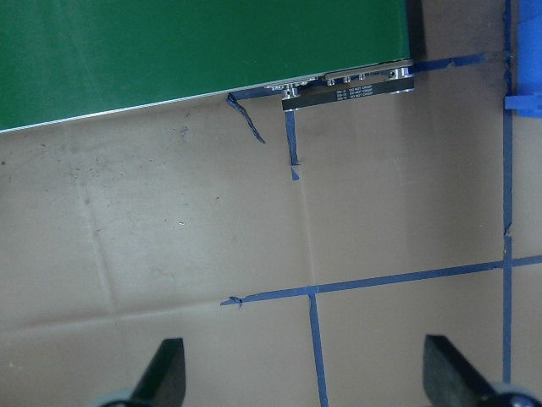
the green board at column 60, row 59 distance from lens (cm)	35.5
